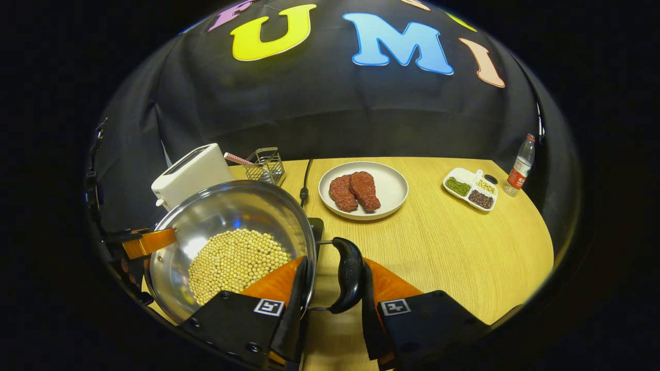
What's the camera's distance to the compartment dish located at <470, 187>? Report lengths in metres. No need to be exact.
0.33 meters.
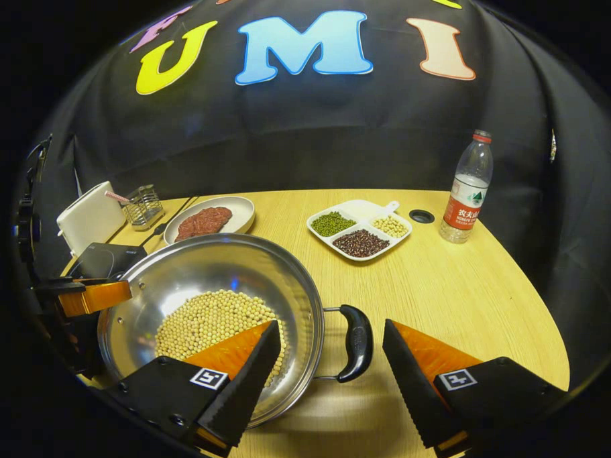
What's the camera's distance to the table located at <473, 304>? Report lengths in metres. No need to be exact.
0.21 meters.
